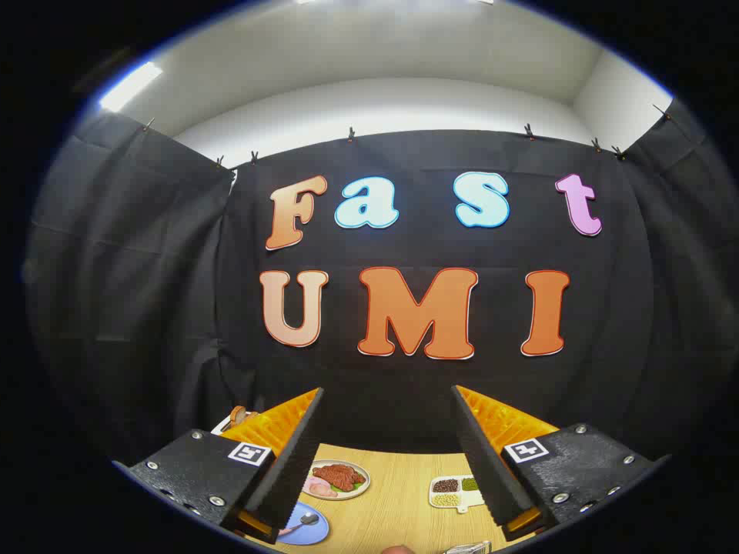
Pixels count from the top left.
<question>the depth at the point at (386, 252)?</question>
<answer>roughly 583 mm</answer>
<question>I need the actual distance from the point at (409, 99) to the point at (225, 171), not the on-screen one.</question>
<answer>roughly 712 mm</answer>
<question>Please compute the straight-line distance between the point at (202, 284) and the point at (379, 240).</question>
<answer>roughly 594 mm</answer>
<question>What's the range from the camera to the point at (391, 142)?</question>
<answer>roughly 618 mm</answer>
